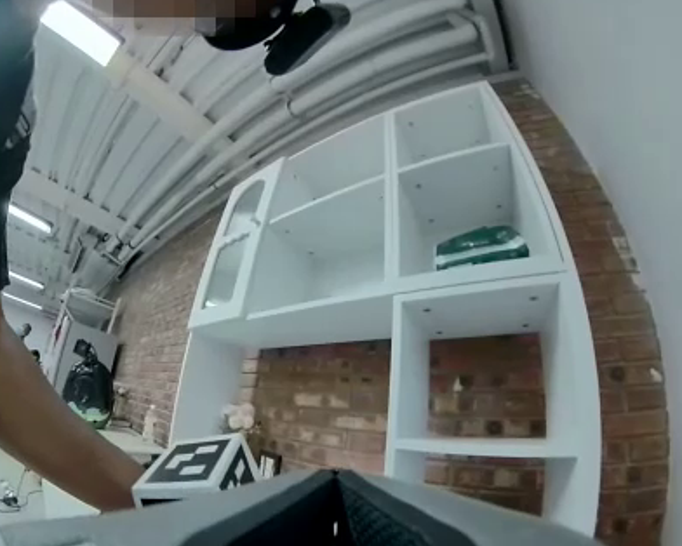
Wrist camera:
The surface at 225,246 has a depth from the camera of 94.0 centimetres.
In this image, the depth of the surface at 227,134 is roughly 170.7 centimetres.
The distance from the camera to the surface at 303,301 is 90.7 centimetres.
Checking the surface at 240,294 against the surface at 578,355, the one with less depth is the surface at 578,355.
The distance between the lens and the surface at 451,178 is 63.1 centimetres.
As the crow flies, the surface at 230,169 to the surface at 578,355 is 227.0 centimetres.
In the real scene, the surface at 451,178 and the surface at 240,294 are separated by 63.1 centimetres, point to point.
